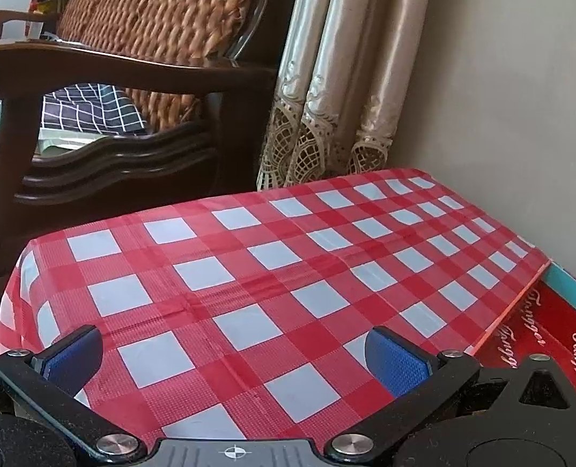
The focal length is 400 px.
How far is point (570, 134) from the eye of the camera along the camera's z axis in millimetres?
436

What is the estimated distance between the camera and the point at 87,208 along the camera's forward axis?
575 mm

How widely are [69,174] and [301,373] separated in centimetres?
51.6

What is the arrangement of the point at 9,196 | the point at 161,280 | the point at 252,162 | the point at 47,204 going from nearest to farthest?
the point at 161,280
the point at 9,196
the point at 47,204
the point at 252,162

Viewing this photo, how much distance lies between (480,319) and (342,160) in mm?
380

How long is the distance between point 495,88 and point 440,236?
27.6 centimetres

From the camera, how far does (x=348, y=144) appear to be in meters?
0.624

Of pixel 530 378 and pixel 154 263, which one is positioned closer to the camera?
pixel 530 378

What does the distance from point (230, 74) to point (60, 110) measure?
1.246ft

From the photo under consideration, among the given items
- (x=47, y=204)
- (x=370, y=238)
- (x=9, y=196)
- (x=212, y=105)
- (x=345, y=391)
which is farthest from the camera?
(x=212, y=105)

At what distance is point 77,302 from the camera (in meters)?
0.216

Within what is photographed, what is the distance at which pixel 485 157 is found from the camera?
0.544 m

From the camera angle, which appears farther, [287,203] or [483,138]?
[483,138]

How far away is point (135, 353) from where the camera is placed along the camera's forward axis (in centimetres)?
20.0

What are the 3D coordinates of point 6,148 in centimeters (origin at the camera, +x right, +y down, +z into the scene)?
(-38.6, -12.1, 44.8)

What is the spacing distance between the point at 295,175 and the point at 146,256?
15.19 inches

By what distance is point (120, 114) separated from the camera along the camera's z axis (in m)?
0.788

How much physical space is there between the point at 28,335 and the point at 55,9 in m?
2.111

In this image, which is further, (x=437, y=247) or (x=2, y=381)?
(x=437, y=247)

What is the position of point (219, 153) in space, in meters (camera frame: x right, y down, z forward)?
(-0.122, -0.144, 0.704)

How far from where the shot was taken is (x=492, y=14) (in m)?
0.475

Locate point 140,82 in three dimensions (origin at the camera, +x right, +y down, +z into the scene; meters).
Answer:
(-0.206, -0.218, 0.517)

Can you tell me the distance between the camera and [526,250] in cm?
45.4
